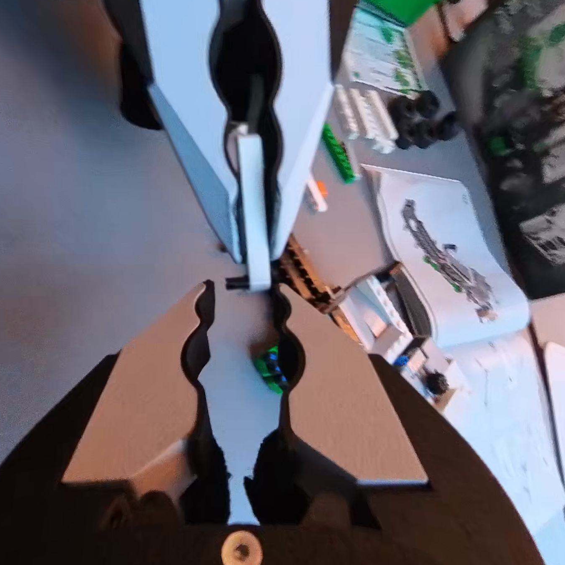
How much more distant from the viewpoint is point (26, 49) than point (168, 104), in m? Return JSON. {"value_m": 0.093}
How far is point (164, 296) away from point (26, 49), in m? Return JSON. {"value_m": 0.173}
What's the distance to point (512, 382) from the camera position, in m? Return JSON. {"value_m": 0.371}
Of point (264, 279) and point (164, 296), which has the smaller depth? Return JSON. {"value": "point (264, 279)"}
